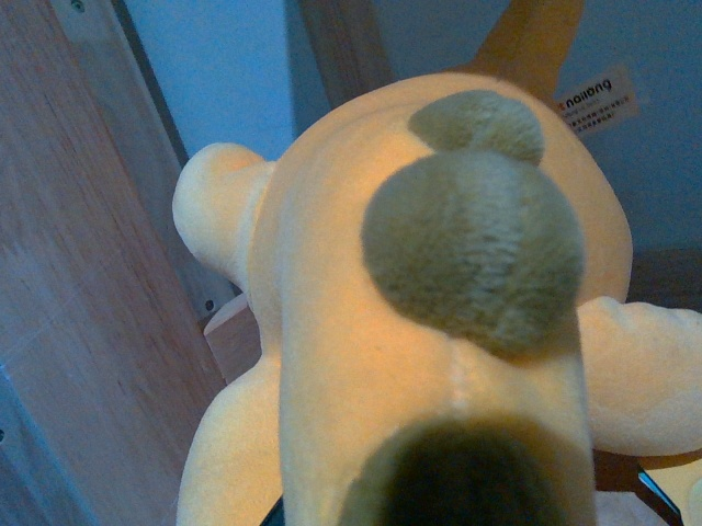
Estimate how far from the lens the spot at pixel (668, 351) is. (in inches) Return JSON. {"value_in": 3.9}
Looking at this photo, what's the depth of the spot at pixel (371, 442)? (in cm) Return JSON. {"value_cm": 5.9}
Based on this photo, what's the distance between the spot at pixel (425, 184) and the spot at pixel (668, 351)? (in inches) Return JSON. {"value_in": 3.1}
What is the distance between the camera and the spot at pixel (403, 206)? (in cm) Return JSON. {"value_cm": 6.3}
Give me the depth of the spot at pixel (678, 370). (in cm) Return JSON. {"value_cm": 9.9}
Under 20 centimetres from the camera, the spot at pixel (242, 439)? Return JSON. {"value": true}
